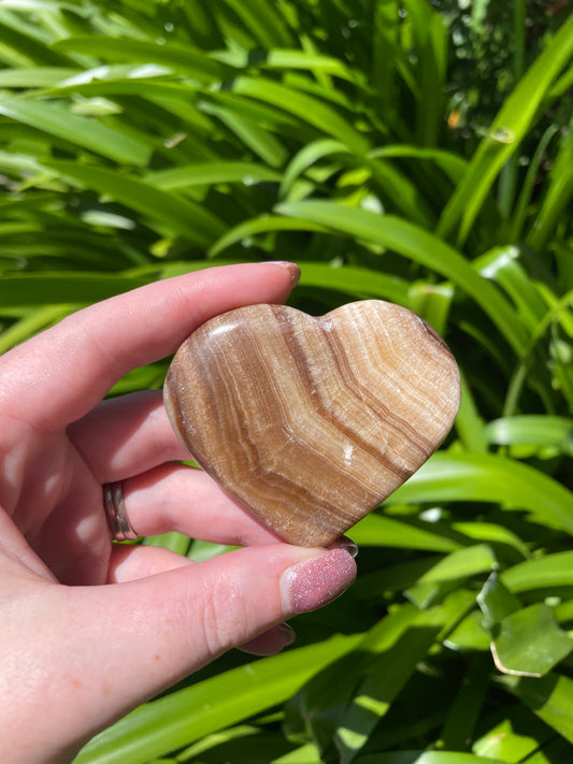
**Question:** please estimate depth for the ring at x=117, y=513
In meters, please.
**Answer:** 0.273 meters

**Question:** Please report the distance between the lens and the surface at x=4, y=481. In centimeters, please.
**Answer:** 23.6 centimeters

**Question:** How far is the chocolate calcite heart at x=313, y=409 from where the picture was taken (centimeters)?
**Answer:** 22.9 centimeters

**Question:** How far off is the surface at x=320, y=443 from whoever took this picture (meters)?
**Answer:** 0.229 meters

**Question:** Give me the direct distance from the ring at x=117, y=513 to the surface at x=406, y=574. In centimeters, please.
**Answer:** 8.7 centimeters

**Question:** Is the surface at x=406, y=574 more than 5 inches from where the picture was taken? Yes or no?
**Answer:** yes

